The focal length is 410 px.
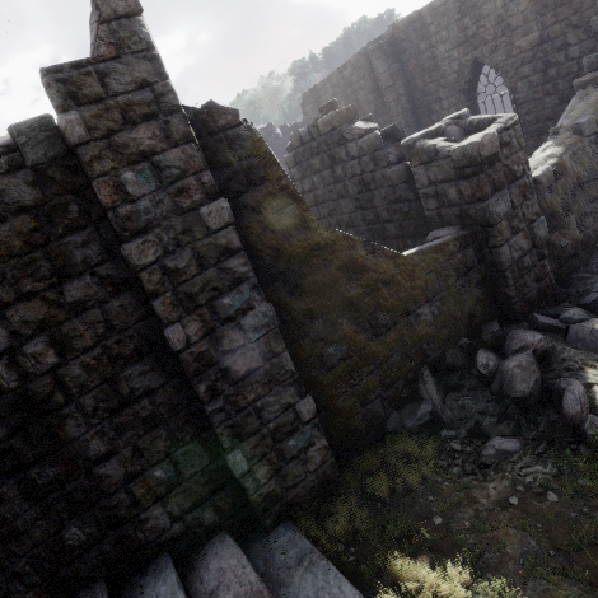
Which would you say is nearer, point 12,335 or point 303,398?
point 12,335

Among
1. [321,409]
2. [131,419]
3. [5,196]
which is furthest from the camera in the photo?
[321,409]

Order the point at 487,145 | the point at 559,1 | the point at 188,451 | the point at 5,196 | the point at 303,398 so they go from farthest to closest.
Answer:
the point at 559,1, the point at 487,145, the point at 303,398, the point at 188,451, the point at 5,196

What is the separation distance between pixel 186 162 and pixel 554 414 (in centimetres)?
579

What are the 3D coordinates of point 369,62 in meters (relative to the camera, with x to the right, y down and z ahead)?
(3.34, -11.48, 19.41)

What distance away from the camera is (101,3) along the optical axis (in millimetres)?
3954

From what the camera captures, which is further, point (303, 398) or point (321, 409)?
point (321, 409)

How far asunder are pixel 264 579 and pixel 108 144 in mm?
5249

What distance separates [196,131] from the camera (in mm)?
4895

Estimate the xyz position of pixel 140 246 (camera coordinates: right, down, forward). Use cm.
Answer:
(-178, -59, 436)

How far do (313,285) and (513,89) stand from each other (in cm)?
1419

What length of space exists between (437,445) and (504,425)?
949 mm

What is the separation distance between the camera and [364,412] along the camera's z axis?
658 centimetres

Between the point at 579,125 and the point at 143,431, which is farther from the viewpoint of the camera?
the point at 579,125

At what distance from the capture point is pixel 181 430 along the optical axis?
5129mm

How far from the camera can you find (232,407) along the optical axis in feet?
16.8

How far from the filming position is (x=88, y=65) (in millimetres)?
3956

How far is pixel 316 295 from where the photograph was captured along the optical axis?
5914 millimetres

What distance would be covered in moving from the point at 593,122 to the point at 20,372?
1160 centimetres

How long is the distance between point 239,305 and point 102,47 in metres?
3.24

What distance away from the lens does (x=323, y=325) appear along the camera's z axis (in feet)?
19.9

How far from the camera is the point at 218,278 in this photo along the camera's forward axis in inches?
192

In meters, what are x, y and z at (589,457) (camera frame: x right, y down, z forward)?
(3.27, 1.78, 5.08)
